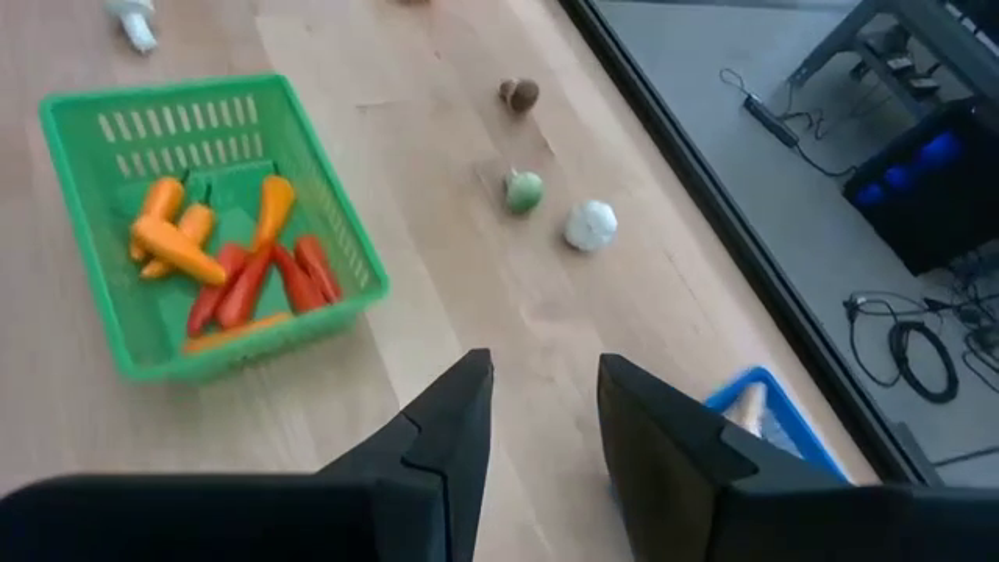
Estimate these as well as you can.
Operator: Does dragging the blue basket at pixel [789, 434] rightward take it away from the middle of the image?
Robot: yes
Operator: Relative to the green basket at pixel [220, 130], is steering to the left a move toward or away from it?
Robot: toward
